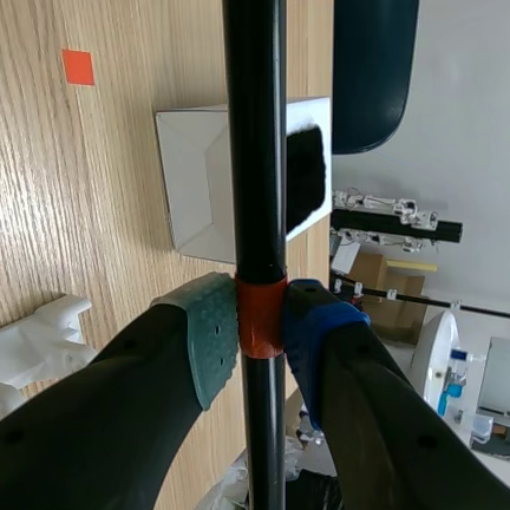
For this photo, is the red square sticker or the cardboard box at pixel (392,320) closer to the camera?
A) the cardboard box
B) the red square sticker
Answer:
B
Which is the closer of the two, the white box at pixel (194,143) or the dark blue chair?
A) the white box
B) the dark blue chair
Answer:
A
